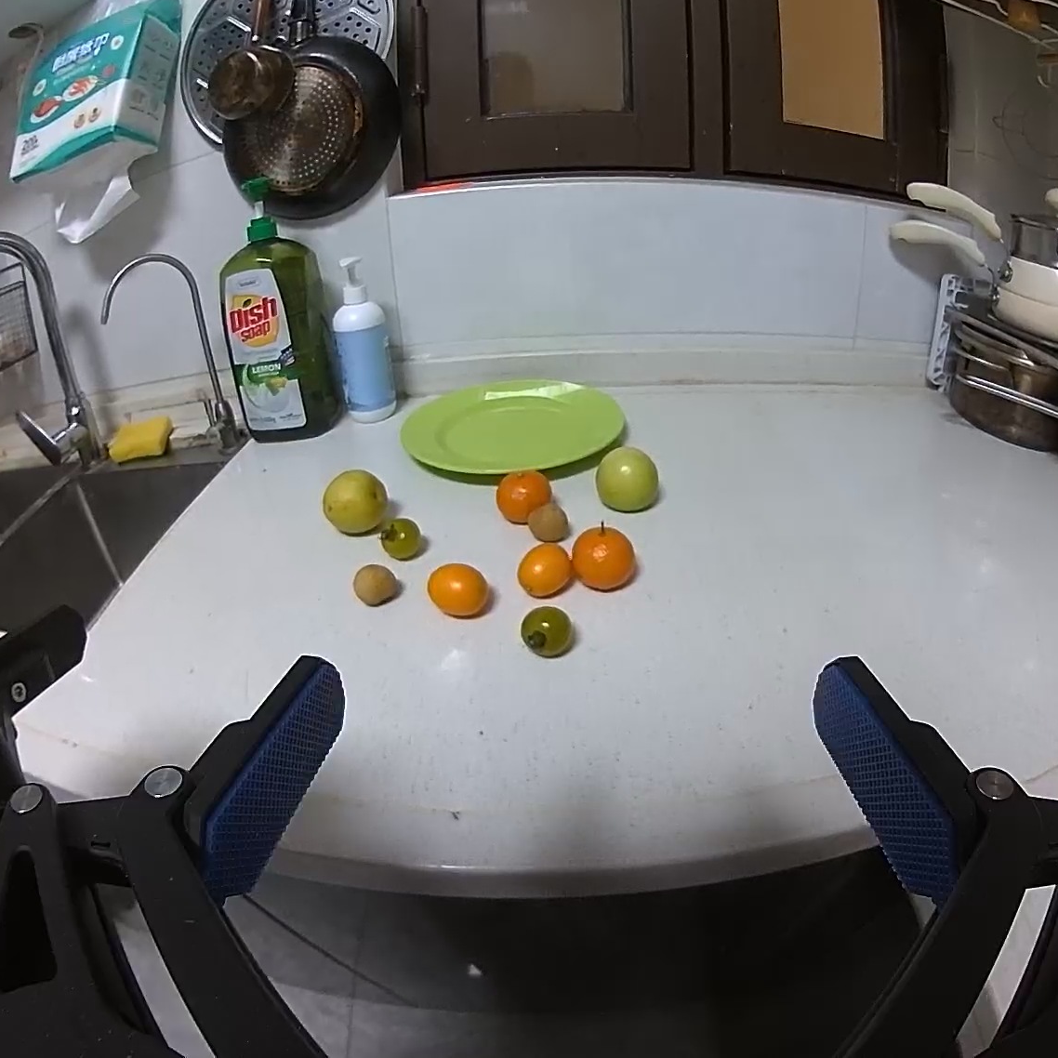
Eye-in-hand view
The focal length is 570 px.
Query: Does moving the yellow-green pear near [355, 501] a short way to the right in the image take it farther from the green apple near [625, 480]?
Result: no
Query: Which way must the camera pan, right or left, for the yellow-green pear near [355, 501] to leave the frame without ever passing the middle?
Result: right
